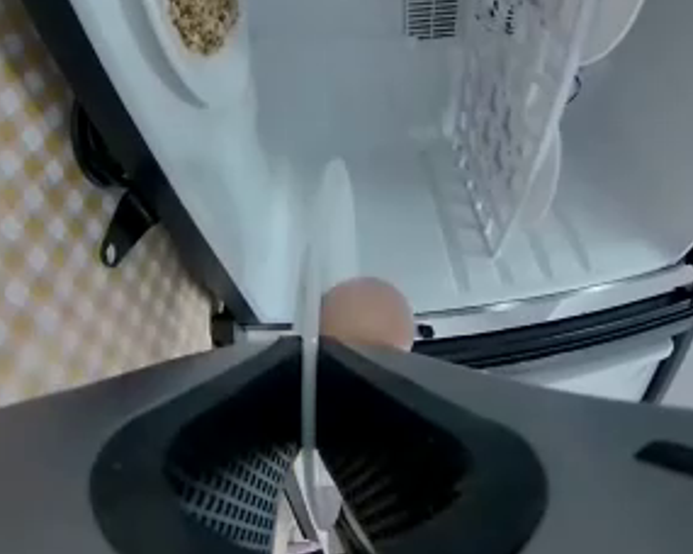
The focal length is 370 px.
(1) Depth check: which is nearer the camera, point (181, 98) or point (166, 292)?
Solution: point (181, 98)
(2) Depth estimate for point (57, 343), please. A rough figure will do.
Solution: 6 inches
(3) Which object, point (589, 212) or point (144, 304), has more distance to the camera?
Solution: point (589, 212)
